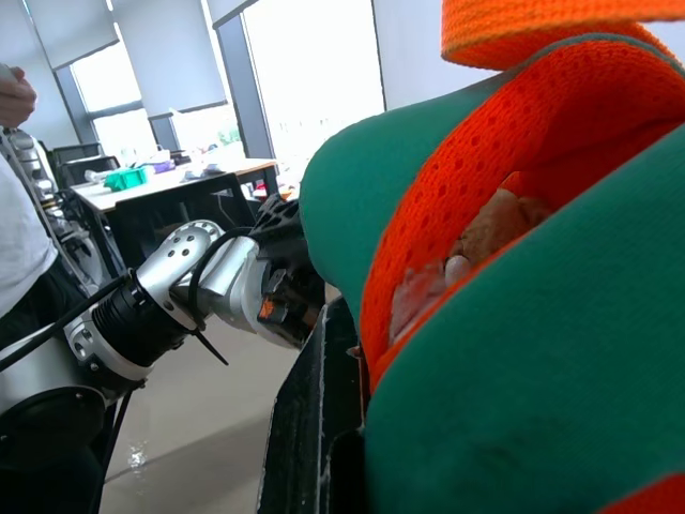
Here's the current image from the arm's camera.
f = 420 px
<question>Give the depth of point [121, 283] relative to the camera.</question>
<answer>294 mm from the camera.</answer>
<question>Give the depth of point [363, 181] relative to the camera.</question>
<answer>70 mm from the camera.</answer>
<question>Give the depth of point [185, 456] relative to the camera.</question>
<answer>370 mm from the camera.</answer>
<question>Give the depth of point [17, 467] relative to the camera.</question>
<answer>259 mm from the camera.</answer>
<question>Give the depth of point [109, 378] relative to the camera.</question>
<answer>282 mm from the camera.</answer>
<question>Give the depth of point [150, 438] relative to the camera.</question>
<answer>397 mm from the camera.</answer>
